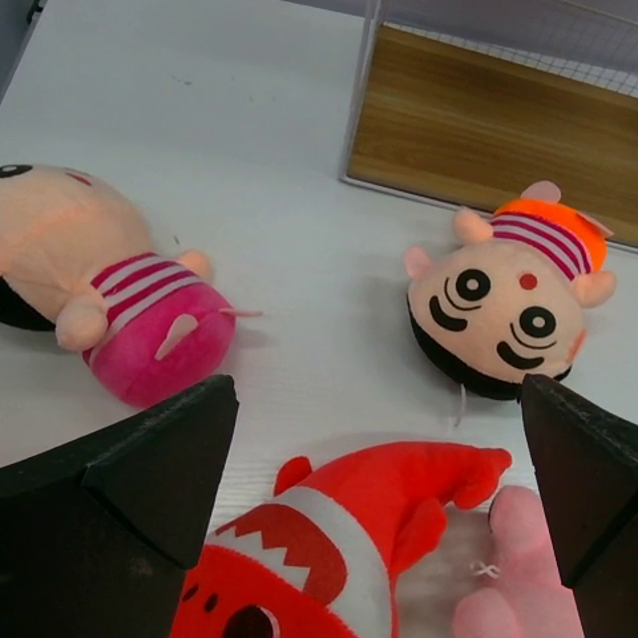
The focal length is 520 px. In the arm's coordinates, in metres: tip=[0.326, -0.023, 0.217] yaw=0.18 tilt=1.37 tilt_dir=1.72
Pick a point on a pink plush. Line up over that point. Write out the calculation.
Pink plush: at (523, 604)
Where the gripper would land: (335, 481)
Offset right in the picture ≈ 0.097 m
Offset up in the picture ≈ -0.058 m
Picture right, in the arm's axes = (cos(yaw), sin(yaw)) = (cos(0.18), sin(0.18)) = (0.984, 0.179)
Picture up, in the arm's axes = (-sin(yaw), cos(yaw)) = (-0.179, 0.984)
Move = offset right × picture right + offset up × picture up = 0.097 × (0.984, 0.179) + (-0.058) × (-0.179, 0.984) = (0.106, -0.040) m
Goal = tip + move = (0.326, -0.023) + (0.106, -0.040) = (0.432, -0.063) m
Length of the move = √(0.106² + (-0.040)²) = 0.113 m
Lined up already (within 0.02 m)? 0.113 ≥ 0.02, so no
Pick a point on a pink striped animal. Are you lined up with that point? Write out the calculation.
Pink striped animal: at (145, 318)
Where the gripper would land: (335, 481)
Offset right in the picture ≈ -0.108 m
Offset up in the picture ≈ 0.080 m
Picture right, in the arm's axes = (cos(yaw), sin(yaw)) = (cos(0.18), sin(0.18)) = (0.984, 0.179)
Picture up, in the arm's axes = (-sin(yaw), cos(yaw)) = (-0.179, 0.984)
Move = offset right × picture right + offset up × picture up = -0.108 × (0.984, 0.179) + 0.080 × (-0.179, 0.984) = (-0.121, 0.059) m
Goal = tip + move = (0.326, -0.023) + (-0.121, 0.059) = (0.205, 0.036) m
Length of the move = √((-0.121)² + 0.059²) = 0.135 m
Lined up (within 0.02 m)? 0.135 ≥ 0.02, so no
